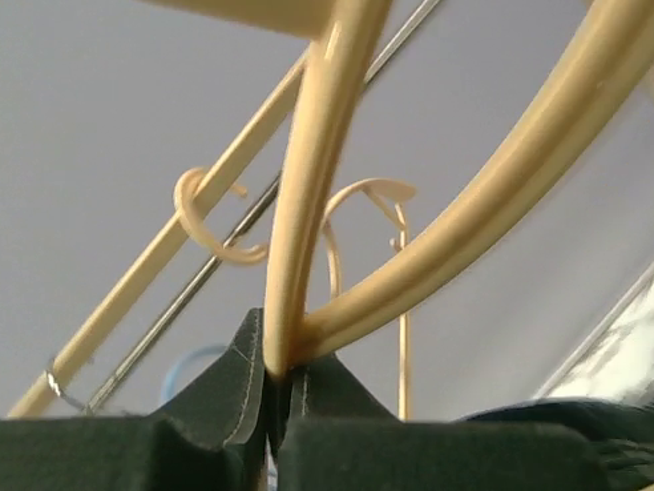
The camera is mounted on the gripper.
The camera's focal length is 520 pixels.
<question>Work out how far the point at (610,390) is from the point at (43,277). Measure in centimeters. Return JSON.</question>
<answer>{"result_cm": 70.0}</answer>
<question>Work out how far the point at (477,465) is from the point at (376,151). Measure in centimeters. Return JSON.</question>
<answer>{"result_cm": 59.5}</answer>
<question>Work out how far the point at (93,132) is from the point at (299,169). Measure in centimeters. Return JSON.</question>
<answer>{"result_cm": 49.1}</answer>
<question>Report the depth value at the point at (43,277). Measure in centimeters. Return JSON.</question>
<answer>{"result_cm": 52.8}</answer>
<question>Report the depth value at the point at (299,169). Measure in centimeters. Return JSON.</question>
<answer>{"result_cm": 7.5}</answer>
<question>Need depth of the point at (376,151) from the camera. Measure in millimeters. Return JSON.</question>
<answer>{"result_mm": 612}</answer>
